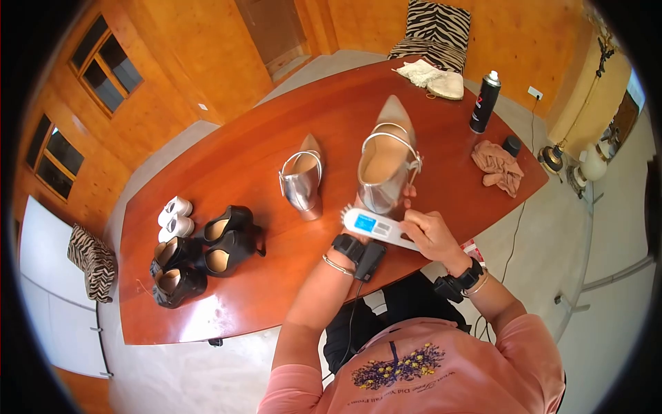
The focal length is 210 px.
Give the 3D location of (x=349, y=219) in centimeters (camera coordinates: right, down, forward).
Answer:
(1.8, 1.4, 29.9)

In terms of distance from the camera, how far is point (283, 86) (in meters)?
2.179

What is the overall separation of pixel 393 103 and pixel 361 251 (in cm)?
28.3

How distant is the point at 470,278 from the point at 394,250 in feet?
0.592

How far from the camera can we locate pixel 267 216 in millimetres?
482

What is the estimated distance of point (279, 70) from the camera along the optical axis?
7.164 ft

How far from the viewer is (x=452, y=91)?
536 millimetres

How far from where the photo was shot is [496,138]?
0.464 meters

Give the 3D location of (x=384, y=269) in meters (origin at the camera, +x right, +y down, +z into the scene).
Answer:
(0.099, 0.124, 0.420)

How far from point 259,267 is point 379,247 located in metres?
0.268

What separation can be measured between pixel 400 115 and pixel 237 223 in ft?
1.192

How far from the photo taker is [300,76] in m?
2.259

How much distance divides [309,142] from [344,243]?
11.78 inches

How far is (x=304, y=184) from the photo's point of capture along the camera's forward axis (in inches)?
15.02

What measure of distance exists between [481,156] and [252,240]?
0.550m

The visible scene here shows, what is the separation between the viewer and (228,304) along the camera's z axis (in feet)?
1.353

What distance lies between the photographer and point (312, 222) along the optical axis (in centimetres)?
45.7

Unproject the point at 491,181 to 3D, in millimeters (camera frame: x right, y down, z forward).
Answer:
(366, -67, 403)
